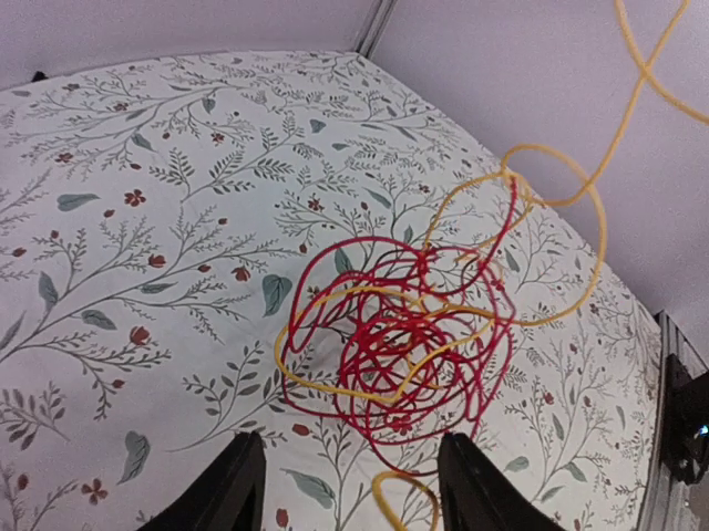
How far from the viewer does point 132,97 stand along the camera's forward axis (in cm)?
31.0

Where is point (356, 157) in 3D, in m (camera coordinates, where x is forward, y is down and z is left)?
(0.377, -0.105, -0.005)

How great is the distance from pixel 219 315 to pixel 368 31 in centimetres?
64.4

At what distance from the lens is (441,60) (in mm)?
590

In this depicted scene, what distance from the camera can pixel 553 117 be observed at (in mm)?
505

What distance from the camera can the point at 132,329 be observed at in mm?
184

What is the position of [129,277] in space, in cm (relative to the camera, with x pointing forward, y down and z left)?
(20.2, 1.0, 13.4)

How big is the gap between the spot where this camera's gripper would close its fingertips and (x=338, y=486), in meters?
0.104

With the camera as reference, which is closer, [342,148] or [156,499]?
[156,499]

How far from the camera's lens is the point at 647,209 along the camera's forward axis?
1.486ft

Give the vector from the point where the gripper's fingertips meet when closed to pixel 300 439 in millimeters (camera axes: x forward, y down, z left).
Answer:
(90, 43, 27)

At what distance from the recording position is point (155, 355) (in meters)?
0.181

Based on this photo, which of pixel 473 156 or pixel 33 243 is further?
pixel 473 156

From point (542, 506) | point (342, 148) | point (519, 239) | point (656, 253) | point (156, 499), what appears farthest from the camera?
point (656, 253)

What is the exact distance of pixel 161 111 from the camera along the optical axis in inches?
12.24

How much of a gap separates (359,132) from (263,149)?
13.3 centimetres

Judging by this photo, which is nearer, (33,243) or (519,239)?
(33,243)

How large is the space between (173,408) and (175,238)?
0.114 meters

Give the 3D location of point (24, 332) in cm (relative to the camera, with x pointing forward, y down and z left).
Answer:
(15.2, 4.0, 18.0)

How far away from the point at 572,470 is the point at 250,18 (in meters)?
0.651

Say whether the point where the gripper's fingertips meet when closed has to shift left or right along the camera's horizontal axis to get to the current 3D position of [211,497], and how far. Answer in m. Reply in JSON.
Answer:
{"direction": "left", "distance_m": 0.028}

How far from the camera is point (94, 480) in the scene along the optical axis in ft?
0.418

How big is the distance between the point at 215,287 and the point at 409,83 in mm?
584

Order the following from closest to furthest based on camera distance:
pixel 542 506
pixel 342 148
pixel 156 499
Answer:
pixel 156 499 → pixel 542 506 → pixel 342 148

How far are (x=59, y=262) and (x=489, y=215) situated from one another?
40.9 centimetres

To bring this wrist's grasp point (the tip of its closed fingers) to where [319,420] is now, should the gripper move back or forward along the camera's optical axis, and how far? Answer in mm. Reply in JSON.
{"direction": "forward", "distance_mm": 101}

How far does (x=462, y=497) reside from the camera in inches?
2.89
